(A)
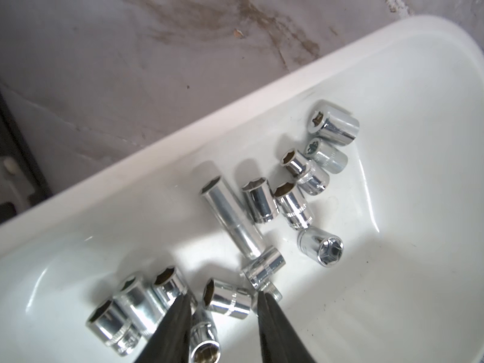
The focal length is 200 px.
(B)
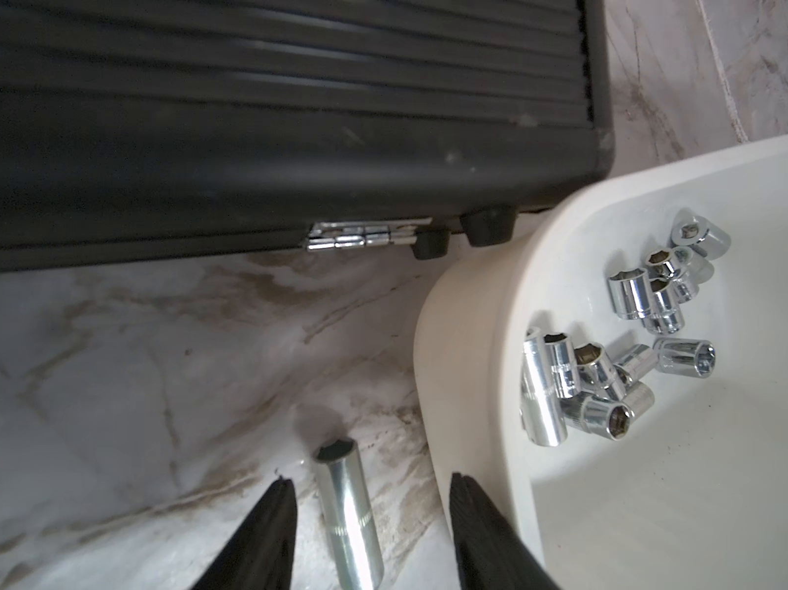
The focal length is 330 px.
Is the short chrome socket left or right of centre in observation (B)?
right

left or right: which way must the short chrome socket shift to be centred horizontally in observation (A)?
right

